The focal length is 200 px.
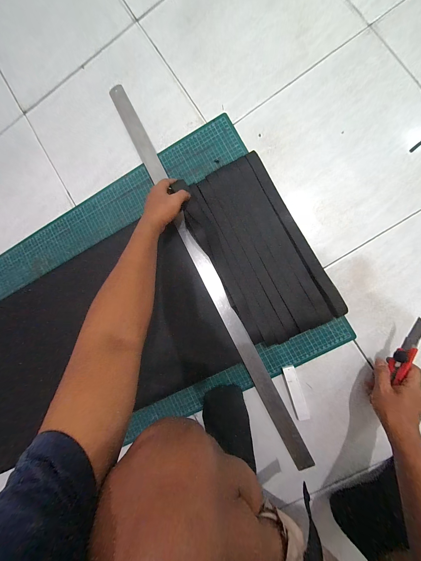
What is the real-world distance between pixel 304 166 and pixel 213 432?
0.636 m

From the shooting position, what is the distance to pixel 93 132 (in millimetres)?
530

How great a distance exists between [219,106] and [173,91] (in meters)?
0.126

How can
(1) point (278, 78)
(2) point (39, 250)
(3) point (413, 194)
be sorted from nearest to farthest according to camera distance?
(3) point (413, 194) < (1) point (278, 78) < (2) point (39, 250)

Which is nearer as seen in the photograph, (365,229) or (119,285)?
(119,285)

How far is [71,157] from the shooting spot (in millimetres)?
547

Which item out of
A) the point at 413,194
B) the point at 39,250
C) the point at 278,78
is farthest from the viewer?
the point at 39,250

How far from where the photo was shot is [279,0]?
467 mm

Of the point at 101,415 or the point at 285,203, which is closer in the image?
the point at 101,415

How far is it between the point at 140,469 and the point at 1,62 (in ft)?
3.335

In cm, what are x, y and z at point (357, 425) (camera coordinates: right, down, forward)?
(31.1, 30.6, 43.1)

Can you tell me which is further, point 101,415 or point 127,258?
point 127,258

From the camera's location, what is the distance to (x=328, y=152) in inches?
17.81

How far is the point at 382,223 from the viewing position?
0.436 metres

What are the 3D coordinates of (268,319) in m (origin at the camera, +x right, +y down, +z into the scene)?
(0.129, 0.087, 0.455)

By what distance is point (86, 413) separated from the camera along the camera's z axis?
0.617 feet

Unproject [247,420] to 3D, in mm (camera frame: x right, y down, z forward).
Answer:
(81, 311, 453)

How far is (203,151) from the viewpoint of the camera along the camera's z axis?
1.620 ft

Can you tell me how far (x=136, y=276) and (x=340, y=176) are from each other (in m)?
0.476

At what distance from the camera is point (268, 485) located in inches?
17.46

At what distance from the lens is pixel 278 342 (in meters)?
0.455

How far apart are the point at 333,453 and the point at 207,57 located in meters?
0.942

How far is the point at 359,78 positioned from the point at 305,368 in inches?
25.15
